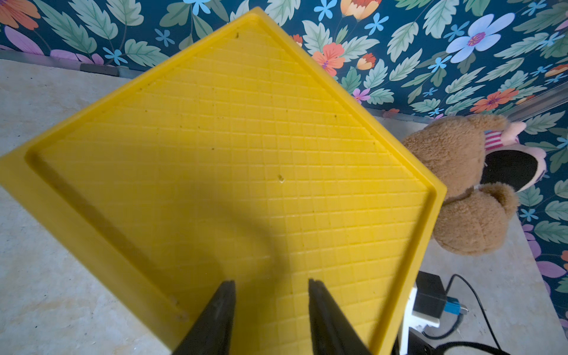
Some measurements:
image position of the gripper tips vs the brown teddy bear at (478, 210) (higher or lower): lower
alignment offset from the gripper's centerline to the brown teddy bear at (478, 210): right: 34.4 cm; down: 10.7 cm
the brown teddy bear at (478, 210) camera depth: 33.4 cm
